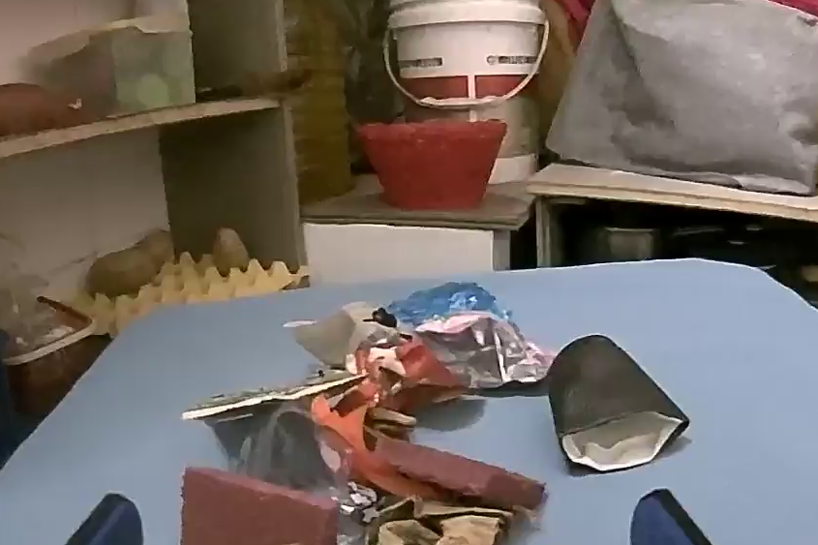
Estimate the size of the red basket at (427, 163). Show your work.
Real size ≈ 18.0 cm
Edges: (372, 164), (493, 164)
Size in the image = 493 − 372 = 121 px
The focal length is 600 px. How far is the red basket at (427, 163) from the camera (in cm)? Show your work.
Depth = focal length × real size ÷ size in the image = 600 × 18.0 ÷ 121 = 89.3 cm
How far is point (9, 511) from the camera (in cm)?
31.3
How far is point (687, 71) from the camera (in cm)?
77.9
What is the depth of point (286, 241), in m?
0.909
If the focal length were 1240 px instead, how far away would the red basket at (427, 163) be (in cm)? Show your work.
Depth = focal length × real size ÷ size in the image = 1240 × 18.0 ÷ 121 = 184.5 cm
